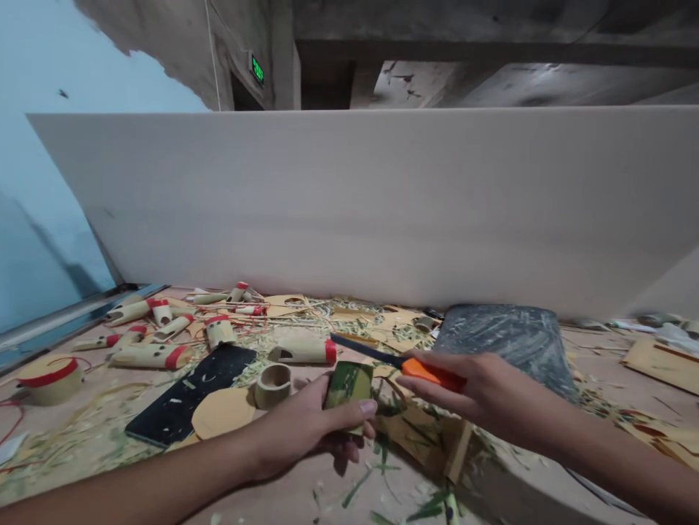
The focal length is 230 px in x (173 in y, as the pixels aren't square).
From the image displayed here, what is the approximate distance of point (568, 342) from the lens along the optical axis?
50.0 centimetres

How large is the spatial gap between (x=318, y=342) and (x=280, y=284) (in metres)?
0.33

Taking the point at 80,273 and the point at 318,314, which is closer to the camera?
the point at 318,314

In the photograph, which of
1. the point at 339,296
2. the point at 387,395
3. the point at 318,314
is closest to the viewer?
the point at 387,395

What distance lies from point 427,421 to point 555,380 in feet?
0.67

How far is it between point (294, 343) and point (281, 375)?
0.06 m

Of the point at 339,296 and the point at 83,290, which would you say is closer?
the point at 339,296

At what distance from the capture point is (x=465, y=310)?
52.8 cm

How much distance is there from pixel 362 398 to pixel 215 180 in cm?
68.5

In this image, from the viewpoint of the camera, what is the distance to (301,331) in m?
0.45

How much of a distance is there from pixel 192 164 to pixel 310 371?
67.0 centimetres

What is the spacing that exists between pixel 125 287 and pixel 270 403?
0.63m

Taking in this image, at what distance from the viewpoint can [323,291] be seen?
63.7cm

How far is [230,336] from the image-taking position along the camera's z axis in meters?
0.38

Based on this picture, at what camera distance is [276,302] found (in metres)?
0.51

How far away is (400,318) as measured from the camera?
1.601 ft

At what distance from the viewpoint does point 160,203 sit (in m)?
0.52

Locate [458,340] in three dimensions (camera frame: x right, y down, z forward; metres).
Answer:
(0.192, 0.186, 0.426)

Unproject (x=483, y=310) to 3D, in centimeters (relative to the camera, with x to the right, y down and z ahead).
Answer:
(28.0, 13.5, 50.8)

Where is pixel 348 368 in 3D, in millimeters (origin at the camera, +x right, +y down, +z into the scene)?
(-3, 167, 269)

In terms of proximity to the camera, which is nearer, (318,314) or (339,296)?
(318,314)

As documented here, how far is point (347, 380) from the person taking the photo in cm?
25.9

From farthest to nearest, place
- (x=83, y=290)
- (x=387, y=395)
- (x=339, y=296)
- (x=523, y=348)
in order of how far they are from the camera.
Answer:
(x=83, y=290) → (x=339, y=296) → (x=523, y=348) → (x=387, y=395)
